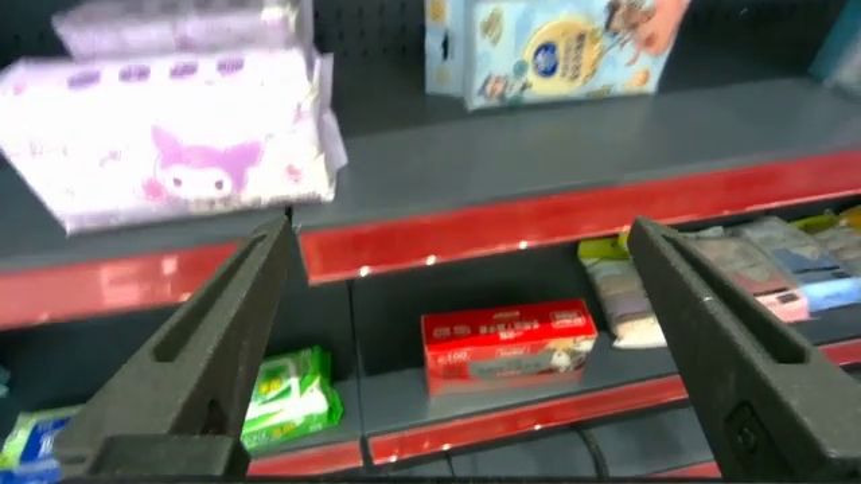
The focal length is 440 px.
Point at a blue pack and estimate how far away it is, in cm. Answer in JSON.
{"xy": [829, 287], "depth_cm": 73.1}
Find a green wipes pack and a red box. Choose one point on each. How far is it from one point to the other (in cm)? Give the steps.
Green wipes pack: pixel (293, 408), depth ≈ 61.6 cm
Red box: pixel (518, 344), depth ≈ 59.7 cm
Gap across the image ≈ 32.5 cm
Depth gap = 61.6 − 59.7 = 1.9 cm
Straight-line distance = √(gap across the image² + depth gap²) = √(32.5² + 1.9²) = 32.6 cm
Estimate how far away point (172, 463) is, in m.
0.061
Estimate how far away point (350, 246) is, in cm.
34.5
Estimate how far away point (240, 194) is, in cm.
33.6
